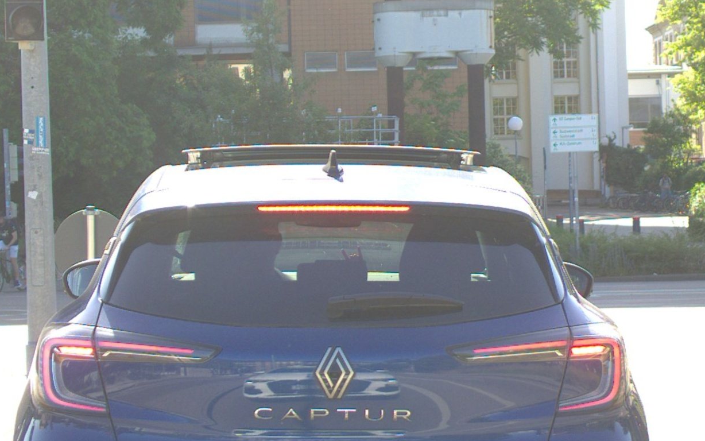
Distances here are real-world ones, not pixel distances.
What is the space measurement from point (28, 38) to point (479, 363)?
162 ft

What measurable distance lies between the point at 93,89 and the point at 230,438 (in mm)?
48403

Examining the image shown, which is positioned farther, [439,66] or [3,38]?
[439,66]

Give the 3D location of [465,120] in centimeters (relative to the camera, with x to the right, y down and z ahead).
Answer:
(371, -326, 6419)

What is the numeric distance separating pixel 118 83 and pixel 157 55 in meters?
11.3

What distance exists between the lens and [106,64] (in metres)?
52.8

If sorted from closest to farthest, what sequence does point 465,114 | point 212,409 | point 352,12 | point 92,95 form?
1. point 212,409
2. point 92,95
3. point 465,114
4. point 352,12

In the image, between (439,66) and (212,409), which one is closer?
(212,409)

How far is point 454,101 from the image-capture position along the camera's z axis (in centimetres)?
6667

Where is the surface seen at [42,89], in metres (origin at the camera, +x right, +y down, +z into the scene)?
(-8.60, -3.60, 54.68)

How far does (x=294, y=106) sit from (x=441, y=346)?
37464 mm

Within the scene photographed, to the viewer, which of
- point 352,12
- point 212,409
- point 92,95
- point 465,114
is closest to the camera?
point 212,409

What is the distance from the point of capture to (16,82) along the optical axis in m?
51.5

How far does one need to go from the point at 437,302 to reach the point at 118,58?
4924 centimetres

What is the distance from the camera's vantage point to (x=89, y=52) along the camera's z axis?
52.7 metres

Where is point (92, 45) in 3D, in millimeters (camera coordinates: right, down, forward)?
(-6945, -4658, 52775)

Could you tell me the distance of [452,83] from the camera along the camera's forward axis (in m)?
67.2

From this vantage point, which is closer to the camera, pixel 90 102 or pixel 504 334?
pixel 504 334

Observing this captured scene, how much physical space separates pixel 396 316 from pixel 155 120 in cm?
5014

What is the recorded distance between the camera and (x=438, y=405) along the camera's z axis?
4.87 meters

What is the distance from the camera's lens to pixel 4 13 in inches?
2085

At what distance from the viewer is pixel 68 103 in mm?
61489

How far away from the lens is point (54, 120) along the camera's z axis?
53.4 m
